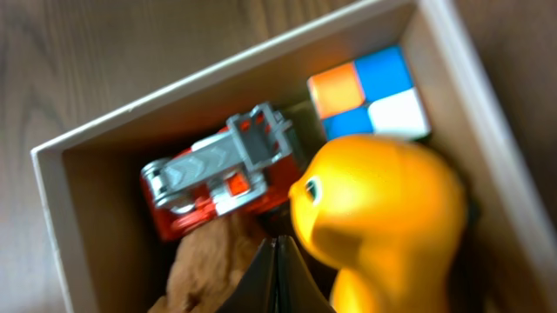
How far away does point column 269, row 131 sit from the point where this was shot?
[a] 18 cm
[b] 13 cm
b
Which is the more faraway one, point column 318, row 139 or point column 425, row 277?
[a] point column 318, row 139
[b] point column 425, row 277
a
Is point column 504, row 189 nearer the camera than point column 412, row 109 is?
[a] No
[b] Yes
b
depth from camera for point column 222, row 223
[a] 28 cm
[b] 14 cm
b
